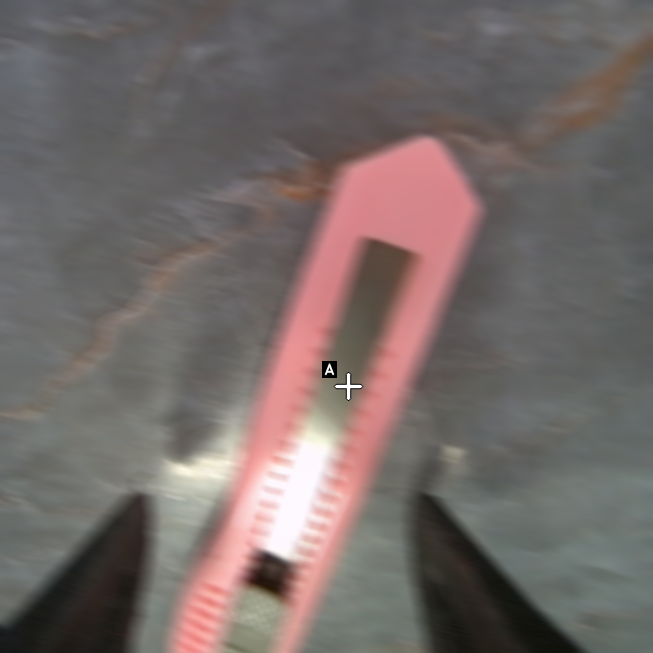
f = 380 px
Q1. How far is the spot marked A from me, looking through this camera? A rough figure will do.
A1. 3 inches.

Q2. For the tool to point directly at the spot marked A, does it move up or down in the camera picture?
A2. Up.

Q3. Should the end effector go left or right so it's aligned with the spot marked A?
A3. Right.

